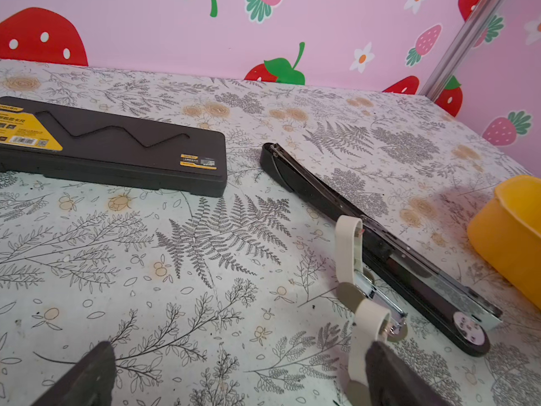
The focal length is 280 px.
With the camera held level facing north, which way from centre lies the black long stapler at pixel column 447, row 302, east or west?
Answer: east
A hand reaching in from which edge of the photo is less likely to knock the black long stapler, right or left?
Answer: left
